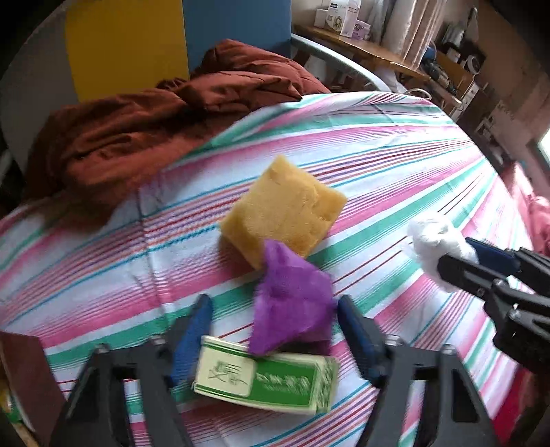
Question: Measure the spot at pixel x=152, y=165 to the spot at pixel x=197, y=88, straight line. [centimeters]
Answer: It's about 10 centimeters.

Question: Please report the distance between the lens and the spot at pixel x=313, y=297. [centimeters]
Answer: Roughly 10 centimeters from the viewpoint.

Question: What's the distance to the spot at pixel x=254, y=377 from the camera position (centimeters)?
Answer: Depth: 8 centimeters.

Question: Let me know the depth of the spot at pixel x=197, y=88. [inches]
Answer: Its depth is about 6 inches.

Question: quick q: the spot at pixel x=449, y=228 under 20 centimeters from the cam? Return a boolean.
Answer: True

